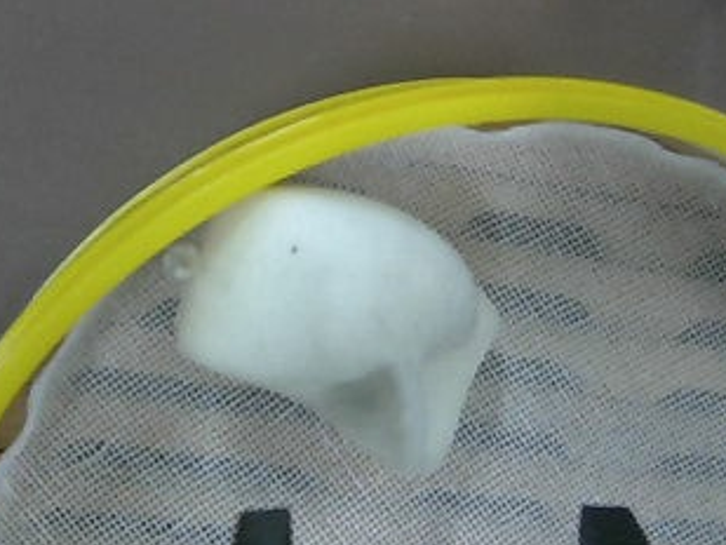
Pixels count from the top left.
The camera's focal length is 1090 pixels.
Comparing how far the surface at (553, 88) and the surface at (395, 78) are from the camera, the nearer is the surface at (553, 88).
From the surface at (384, 212) to the surface at (111, 442) it is 7.2 centimetres.
The camera is separated from the surface at (111, 442) by 22.1 centimetres.
The z-distance from the camera to the surface at (66, 506) is 22.0 centimetres.
The surface at (139, 90) is at a depth of 23.8 centimetres.
The distance separating the surface at (395, 78) and the surface at (139, 90) is roughly 5.8 centimetres.
